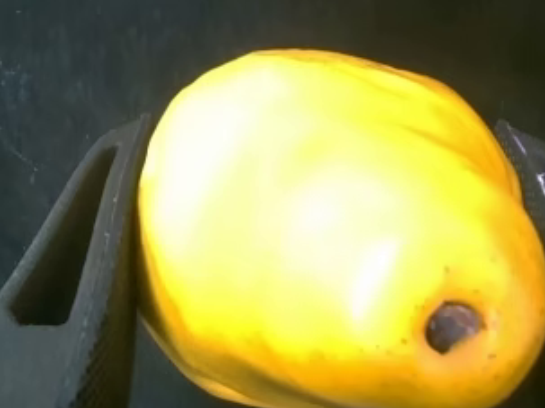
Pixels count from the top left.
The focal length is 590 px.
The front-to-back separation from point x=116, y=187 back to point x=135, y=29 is 4.0cm.
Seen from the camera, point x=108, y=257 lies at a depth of 8.7cm.
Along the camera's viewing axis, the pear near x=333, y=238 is 7.1cm out.
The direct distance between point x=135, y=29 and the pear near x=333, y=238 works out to 9.0cm.
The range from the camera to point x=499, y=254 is 6.9cm.
